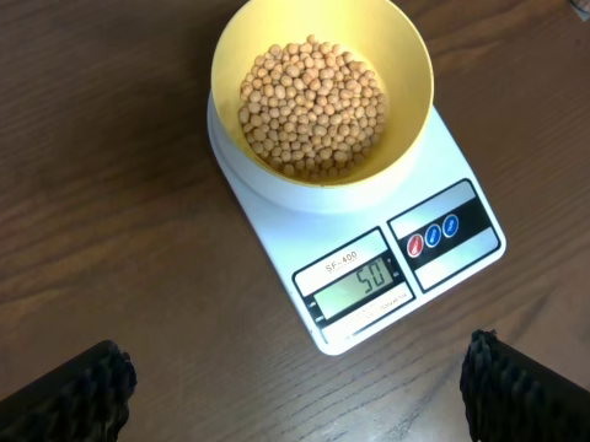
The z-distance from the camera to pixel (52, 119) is 282 mm.
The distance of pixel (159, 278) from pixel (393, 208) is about 165 mm.
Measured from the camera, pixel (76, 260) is 268 mm away.
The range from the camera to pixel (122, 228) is 274 mm.
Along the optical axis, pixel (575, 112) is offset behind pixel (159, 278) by 42 mm.
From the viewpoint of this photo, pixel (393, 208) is 267 mm away.
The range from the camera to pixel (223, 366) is 264 mm.
